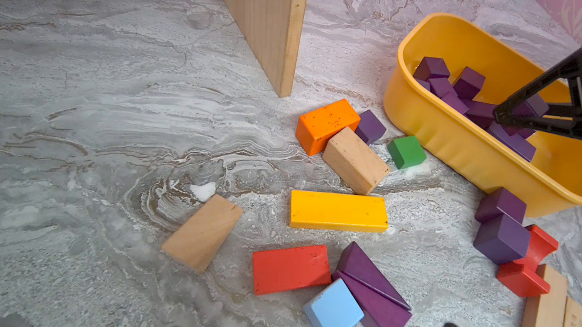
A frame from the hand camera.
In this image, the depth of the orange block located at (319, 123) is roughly 0.25 m.
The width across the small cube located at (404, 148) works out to 0.03 m.
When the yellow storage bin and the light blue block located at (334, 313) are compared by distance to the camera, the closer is the light blue block.
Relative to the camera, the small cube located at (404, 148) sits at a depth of 0.28 m.
